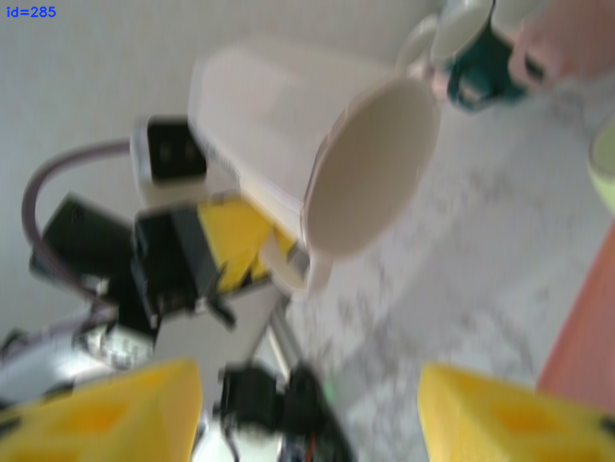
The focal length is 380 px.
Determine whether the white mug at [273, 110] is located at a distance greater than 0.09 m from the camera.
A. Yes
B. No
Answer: A
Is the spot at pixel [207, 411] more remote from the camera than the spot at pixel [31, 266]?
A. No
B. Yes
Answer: B
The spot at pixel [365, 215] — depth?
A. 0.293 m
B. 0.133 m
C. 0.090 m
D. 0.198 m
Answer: D
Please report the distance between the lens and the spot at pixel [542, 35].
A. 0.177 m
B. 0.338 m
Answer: B
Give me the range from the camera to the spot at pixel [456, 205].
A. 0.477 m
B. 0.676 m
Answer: A
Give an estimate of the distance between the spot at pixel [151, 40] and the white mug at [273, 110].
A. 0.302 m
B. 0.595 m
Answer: B
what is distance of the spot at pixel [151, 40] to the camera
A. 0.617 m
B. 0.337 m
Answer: A
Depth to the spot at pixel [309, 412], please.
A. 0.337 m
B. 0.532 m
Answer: B
